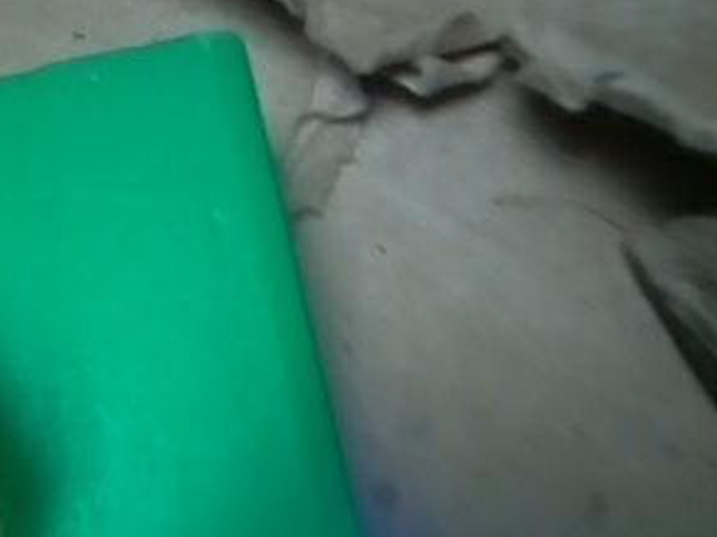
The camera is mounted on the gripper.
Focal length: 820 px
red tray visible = false
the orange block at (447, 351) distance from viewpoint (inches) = not visible
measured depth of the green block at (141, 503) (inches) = 2.3
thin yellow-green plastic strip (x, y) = not in frame
